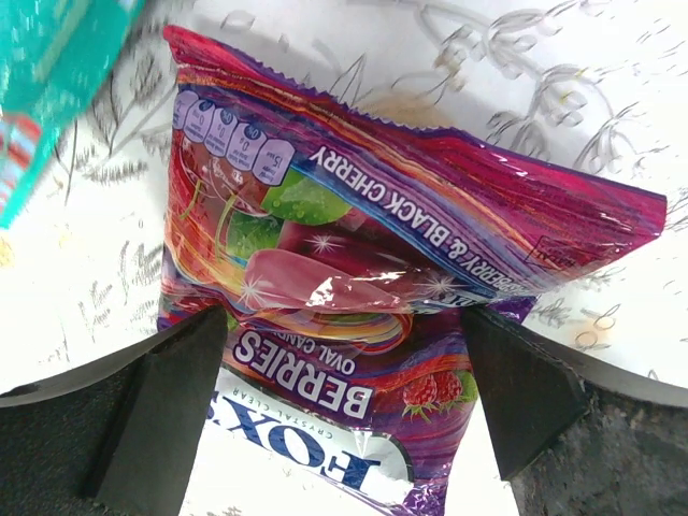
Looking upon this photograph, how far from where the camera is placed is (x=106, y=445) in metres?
0.077

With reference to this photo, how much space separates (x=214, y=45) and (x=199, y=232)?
51mm

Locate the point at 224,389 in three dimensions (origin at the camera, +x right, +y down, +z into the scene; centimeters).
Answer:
(-4.1, 4.2, 14.0)

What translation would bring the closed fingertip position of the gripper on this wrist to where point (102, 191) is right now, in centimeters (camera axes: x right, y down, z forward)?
(-9.1, -4.5, 0.7)

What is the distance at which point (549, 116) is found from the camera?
0.387ft

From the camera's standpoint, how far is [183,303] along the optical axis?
0.136 meters

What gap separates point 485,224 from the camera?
0.101 meters

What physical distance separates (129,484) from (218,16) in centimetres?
12.3

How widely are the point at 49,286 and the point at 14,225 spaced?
29 mm

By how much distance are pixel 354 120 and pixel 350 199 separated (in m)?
0.021

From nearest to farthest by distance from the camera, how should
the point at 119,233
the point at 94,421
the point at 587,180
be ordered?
the point at 94,421
the point at 587,180
the point at 119,233

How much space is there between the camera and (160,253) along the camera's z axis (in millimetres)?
164

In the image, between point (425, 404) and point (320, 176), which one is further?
point (425, 404)

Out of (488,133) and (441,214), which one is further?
(488,133)

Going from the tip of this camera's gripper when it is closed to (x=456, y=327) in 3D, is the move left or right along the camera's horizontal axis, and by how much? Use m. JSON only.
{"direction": "right", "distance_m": 0.035}

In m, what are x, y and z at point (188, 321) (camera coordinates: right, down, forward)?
(-0.047, 0.017, 0.123)

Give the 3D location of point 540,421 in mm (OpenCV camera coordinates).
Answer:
(42, 35, 92)

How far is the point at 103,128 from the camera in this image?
144mm

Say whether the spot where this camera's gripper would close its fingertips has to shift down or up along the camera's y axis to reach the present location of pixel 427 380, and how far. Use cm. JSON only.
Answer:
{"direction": "down", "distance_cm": 1.8}

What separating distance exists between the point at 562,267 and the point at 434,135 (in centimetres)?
4.6

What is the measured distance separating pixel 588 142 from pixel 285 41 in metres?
0.092

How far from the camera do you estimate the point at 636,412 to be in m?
0.061

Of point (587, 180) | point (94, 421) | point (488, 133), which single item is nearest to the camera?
point (94, 421)

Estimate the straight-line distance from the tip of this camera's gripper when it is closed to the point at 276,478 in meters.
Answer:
0.121

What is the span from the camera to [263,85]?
109mm

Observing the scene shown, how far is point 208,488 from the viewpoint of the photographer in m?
0.232
